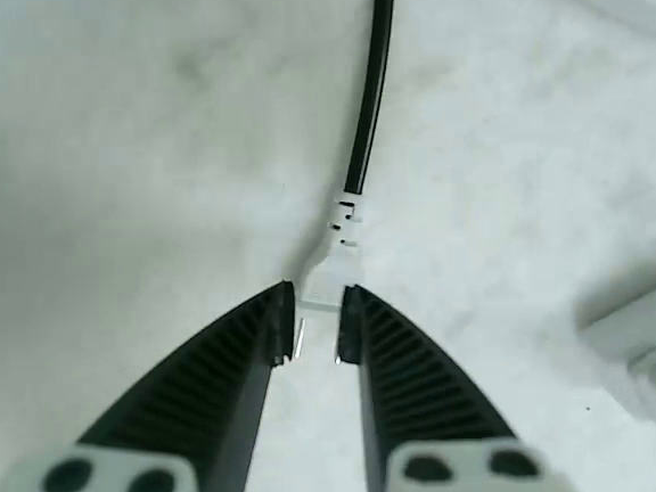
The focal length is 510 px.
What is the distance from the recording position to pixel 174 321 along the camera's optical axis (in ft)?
0.521

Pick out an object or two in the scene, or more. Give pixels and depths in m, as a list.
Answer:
- small white two-prong plug (344, 256): 0.154 m

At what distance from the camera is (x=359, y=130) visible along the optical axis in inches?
5.64

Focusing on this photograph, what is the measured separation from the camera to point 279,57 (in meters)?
0.139

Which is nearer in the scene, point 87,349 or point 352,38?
point 352,38

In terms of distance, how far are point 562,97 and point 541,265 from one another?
50 millimetres

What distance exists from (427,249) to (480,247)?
0.053 feet

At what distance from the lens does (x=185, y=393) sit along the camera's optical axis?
93mm

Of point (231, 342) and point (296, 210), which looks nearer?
point (231, 342)

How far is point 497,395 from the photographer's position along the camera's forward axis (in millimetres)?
172

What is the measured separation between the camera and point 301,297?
153 mm

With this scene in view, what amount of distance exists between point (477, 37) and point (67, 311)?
0.143 m

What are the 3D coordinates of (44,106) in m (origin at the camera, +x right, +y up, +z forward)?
(-0.077, 0.038, 0.139)

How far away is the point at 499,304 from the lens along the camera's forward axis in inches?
6.42

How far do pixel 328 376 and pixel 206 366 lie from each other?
72 millimetres

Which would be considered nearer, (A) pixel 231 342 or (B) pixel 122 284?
(A) pixel 231 342

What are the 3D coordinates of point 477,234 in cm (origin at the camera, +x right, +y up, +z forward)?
(4.5, 0.4, 15.6)

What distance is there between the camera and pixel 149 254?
0.500 feet
